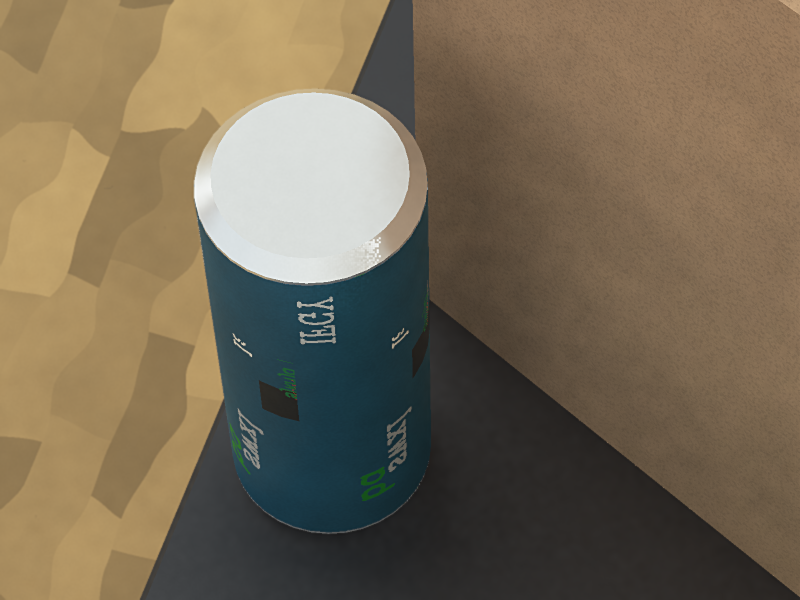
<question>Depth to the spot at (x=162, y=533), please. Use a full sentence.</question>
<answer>The spot at (x=162, y=533) is at a depth of 4.6 feet.</answer>
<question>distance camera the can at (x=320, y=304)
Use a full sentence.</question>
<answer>The depth at the can at (x=320, y=304) is 2.0 feet.</answer>
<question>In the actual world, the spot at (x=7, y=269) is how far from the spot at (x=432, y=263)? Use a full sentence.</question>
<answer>The direct distance between the spot at (x=7, y=269) and the spot at (x=432, y=263) works out to 2.6 feet.</answer>
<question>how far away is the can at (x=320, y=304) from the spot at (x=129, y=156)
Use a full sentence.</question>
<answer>The actual distance between the spot at (x=129, y=156) and the can at (x=320, y=304) is close to 3.1 feet.</answer>
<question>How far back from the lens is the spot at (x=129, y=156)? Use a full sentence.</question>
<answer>Seen from the camera, the spot at (x=129, y=156) lies at a depth of 5.0 feet.</answer>
